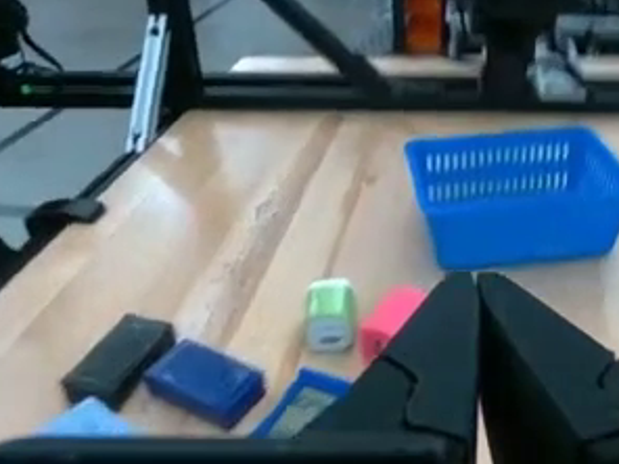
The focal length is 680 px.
the blue charger at (197, 379) width, estimated (cm) = 3.5
the blue charger at (197, 379) max extent (cm) = 6.1
